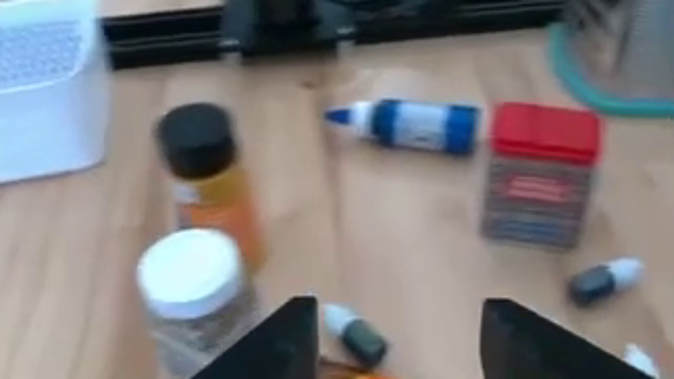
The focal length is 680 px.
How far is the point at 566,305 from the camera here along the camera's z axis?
40.4 cm

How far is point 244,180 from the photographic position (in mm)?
404

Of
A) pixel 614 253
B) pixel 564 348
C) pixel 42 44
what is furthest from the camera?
pixel 42 44

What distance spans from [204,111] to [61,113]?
16.6cm

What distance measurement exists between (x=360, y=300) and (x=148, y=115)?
28.0cm

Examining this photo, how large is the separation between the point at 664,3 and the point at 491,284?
253 millimetres

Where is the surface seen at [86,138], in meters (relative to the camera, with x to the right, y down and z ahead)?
(-0.192, -0.039, 0.519)

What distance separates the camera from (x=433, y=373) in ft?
1.23

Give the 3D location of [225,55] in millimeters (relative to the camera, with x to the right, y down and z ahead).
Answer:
(-104, -125, 639)

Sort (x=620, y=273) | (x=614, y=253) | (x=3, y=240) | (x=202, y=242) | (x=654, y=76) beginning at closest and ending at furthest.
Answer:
1. (x=202, y=242)
2. (x=620, y=273)
3. (x=614, y=253)
4. (x=3, y=240)
5. (x=654, y=76)

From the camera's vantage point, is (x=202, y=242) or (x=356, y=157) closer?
(x=202, y=242)

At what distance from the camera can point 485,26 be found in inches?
25.63

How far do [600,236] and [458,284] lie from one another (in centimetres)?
10.4

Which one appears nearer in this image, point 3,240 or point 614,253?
point 614,253

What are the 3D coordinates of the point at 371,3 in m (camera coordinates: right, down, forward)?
(0.034, -0.180, 0.661)

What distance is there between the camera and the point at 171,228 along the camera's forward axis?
48.1cm

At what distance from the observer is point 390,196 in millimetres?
489

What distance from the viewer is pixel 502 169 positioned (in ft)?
1.35

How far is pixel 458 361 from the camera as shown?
0.38 m

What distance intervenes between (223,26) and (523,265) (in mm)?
382

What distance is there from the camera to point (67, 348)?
406 mm

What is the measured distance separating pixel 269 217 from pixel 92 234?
0.416ft

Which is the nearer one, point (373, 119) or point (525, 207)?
point (525, 207)
